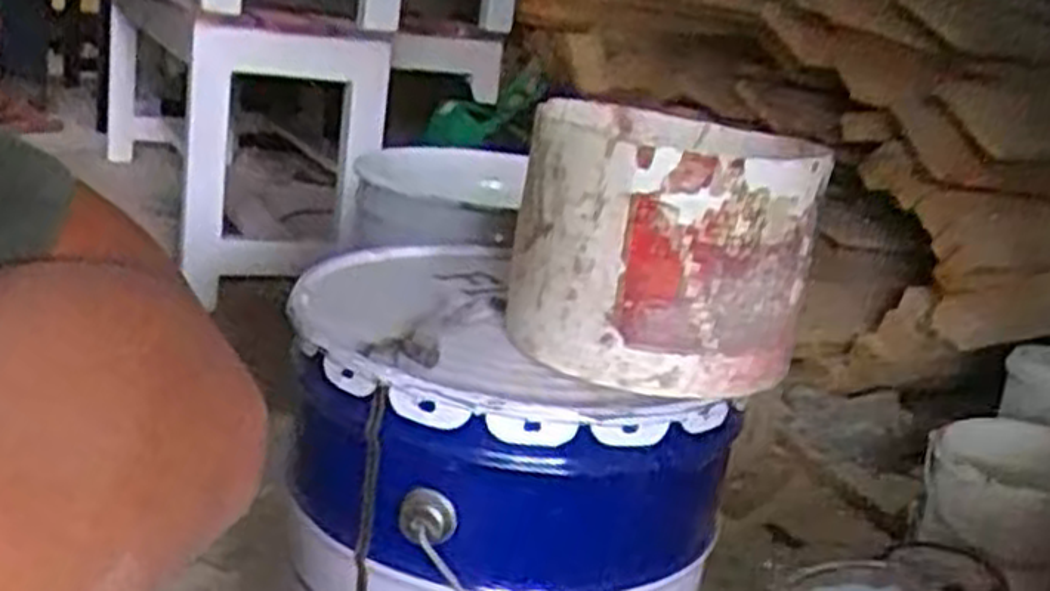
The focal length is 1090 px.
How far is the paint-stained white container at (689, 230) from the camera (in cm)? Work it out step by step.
Edges: (515, 222), (807, 277)
Real span ≈ 16.5 cm
Span in the image = sqrt((807 - 515)^2 + (277 - 222)^2) = 297 px
Depth = focal length * real span / span in the image = 1090 * 16.5 / 297 = 60.6 cm
